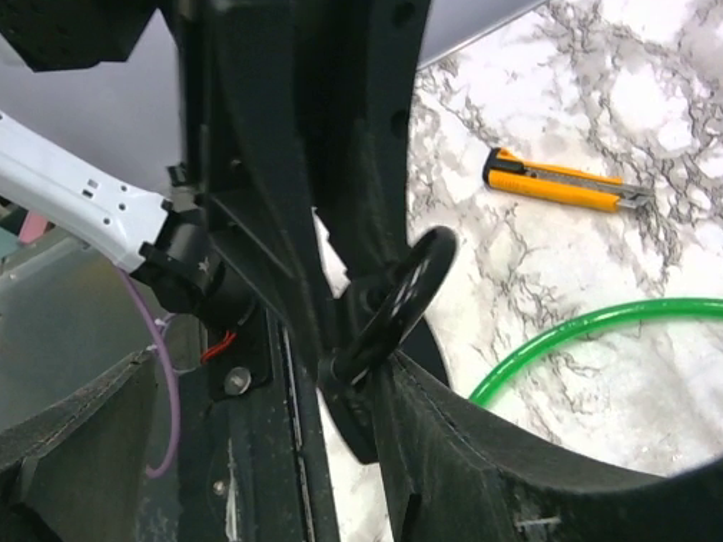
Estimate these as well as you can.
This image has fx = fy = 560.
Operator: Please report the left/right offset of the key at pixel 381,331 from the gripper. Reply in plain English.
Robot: Probably 1.3 inches to the right.
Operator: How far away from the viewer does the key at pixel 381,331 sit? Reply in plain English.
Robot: About 6.2 inches from the camera.
